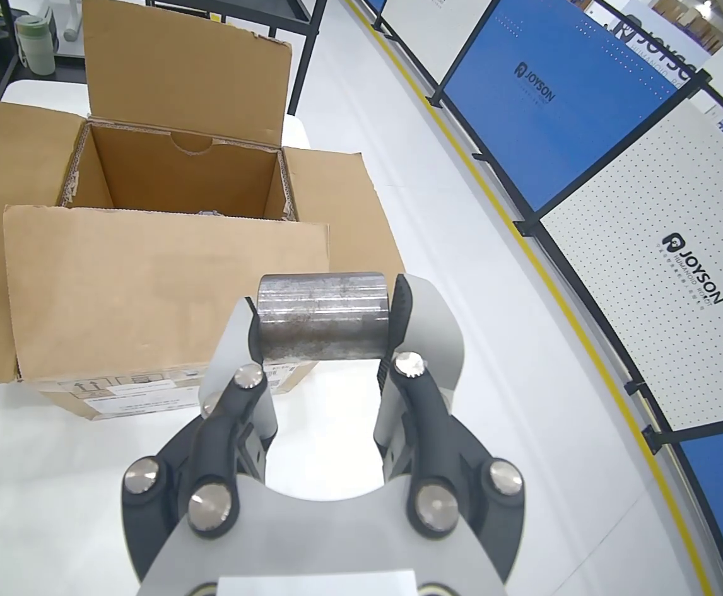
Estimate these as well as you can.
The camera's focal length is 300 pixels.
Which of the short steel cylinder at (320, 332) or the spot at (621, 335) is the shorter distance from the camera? the short steel cylinder at (320, 332)
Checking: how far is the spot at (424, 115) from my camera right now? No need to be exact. ~2.4m
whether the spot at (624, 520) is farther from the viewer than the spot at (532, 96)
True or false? false
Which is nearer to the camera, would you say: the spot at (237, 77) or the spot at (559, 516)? the spot at (237, 77)
